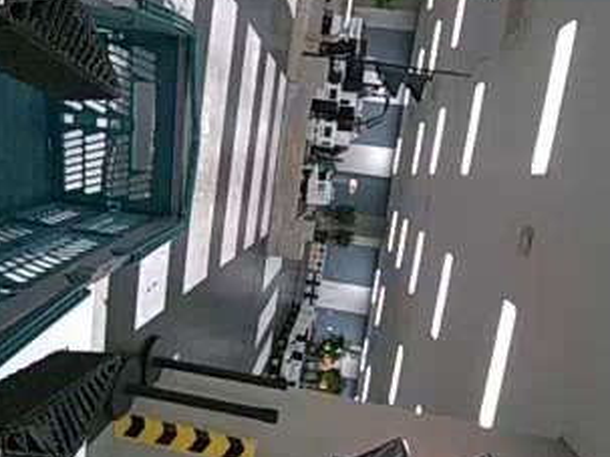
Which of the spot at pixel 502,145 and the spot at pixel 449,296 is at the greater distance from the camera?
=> spot at pixel 449,296
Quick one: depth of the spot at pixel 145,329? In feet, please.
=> 9
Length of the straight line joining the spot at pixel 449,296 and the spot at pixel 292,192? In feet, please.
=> 10
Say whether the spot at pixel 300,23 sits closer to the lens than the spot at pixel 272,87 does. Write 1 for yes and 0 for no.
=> 0
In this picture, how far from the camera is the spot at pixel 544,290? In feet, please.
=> 11
